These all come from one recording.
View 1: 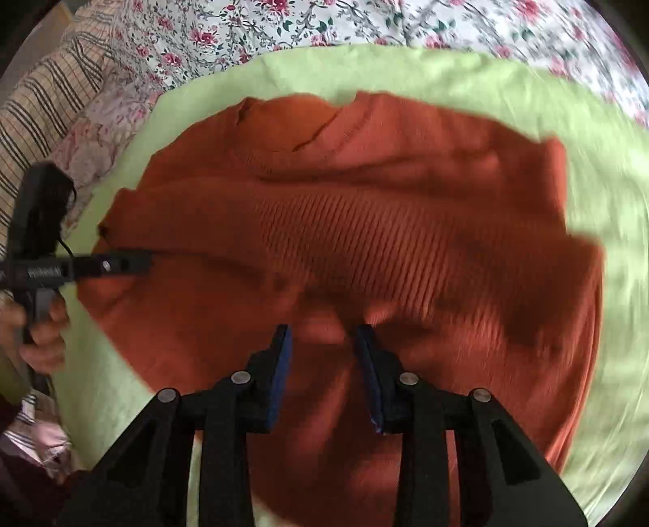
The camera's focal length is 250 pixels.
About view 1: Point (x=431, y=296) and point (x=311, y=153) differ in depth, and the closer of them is point (x=431, y=296).
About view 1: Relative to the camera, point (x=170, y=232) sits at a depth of 7 inches.
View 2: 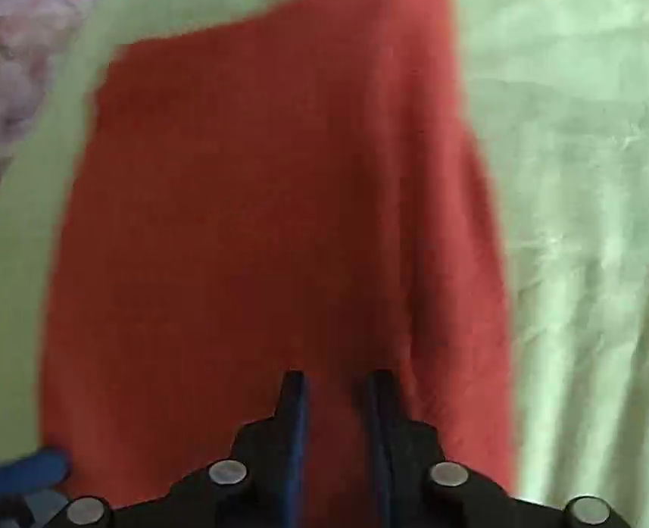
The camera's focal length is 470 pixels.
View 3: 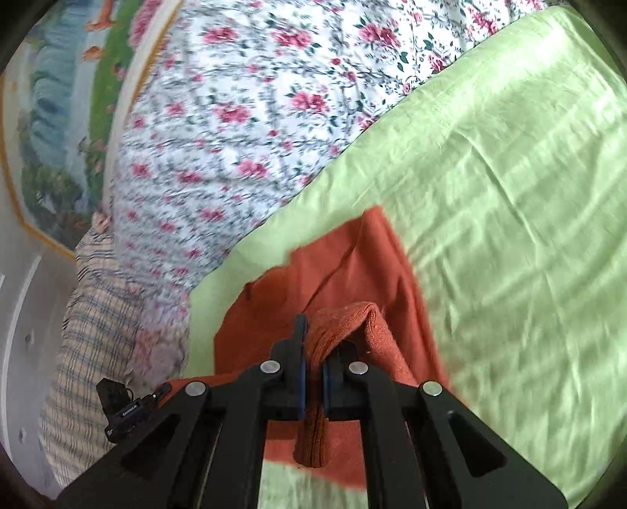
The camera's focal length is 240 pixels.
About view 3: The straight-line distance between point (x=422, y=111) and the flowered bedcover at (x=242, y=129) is 10 inches.
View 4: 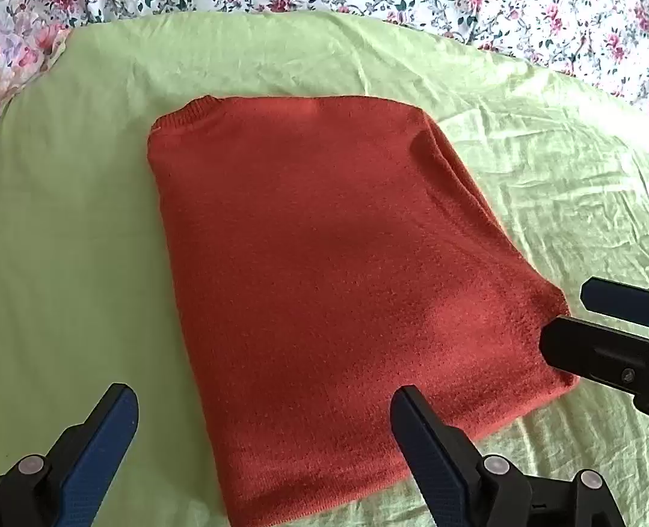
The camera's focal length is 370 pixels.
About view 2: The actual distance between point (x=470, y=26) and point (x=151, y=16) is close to 10 inches.
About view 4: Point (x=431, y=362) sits 8 inches from the camera.
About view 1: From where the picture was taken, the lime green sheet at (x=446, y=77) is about 6 inches away.
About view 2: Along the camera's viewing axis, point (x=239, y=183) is 7 inches out.
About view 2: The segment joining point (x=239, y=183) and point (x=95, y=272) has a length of 4 inches.
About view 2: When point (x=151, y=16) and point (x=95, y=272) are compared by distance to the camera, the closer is point (x=95, y=272).
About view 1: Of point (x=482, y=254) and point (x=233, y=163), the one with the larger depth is point (x=233, y=163).
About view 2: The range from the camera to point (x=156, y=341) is 7 inches.
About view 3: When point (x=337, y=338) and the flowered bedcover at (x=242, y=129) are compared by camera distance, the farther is the flowered bedcover at (x=242, y=129).
